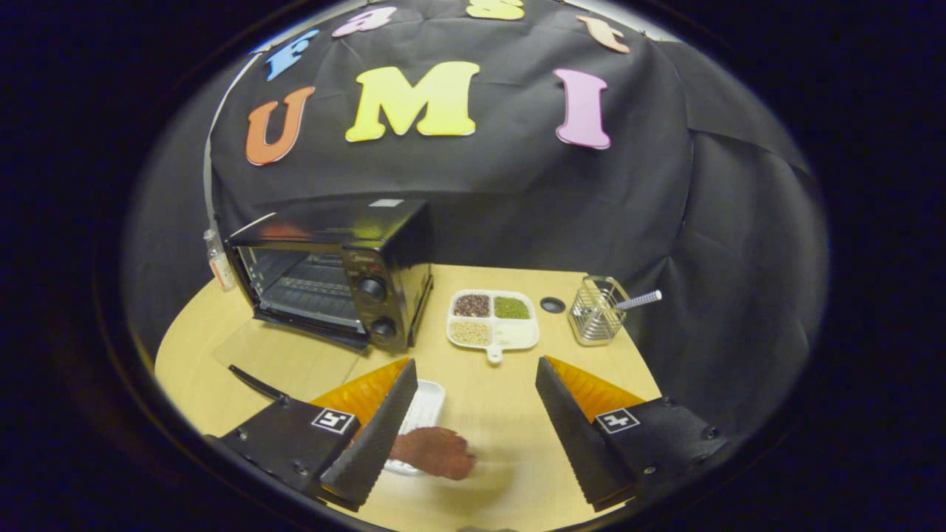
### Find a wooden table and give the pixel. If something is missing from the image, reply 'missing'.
(503, 414)

